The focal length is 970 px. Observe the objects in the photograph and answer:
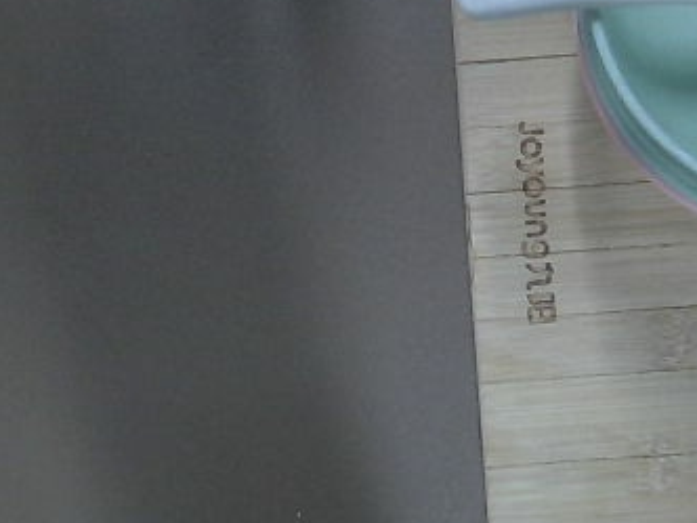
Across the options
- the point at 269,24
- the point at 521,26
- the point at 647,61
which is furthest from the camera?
the point at 269,24

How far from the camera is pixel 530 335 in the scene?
0.34 metres

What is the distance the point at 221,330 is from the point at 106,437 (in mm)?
60

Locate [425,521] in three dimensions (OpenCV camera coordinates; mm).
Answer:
(29, 98, 361)

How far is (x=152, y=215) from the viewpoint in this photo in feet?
1.21

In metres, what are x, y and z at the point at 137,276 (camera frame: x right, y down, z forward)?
(-0.077, 0.006, 0.370)

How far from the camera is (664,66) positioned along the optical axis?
0.27 meters

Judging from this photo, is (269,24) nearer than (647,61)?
No

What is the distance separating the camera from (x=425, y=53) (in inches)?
13.86

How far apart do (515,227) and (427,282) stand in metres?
0.04

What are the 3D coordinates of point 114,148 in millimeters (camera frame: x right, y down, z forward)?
(-84, -41, 368)

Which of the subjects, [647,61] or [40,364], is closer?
[647,61]

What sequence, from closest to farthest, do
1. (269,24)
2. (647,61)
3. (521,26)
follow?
(647,61), (521,26), (269,24)

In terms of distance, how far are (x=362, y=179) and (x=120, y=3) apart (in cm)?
10.7

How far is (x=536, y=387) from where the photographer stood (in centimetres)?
34.1

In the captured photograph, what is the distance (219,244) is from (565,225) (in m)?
0.13

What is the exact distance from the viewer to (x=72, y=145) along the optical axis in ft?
1.21

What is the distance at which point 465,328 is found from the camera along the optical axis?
35.5cm

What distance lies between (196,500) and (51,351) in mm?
77

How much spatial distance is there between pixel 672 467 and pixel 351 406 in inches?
4.71

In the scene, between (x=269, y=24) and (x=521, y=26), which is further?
(x=269, y=24)

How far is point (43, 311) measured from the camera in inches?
14.75

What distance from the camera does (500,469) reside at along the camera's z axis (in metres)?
0.34
